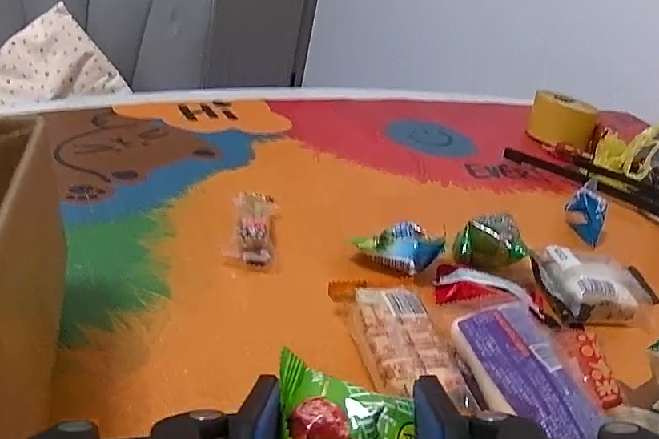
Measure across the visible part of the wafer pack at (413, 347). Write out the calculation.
True span: about 4.0 cm
Endpoints: (366, 369), (439, 335)
Span in the image = sqrt((439 - 366)^2 + (369 - 335)^2) = 81 px
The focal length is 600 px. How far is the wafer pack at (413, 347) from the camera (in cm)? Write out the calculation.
Depth = focal length * true span / span in the image = 600 * 4.0 / 81 = 29.6 cm
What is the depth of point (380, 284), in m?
0.362
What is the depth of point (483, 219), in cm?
38.6
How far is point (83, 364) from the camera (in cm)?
25.8
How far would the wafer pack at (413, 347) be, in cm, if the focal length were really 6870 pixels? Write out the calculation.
Depth = focal length * true span / span in the image = 6870 * 4.0 / 81 = 339.3 cm
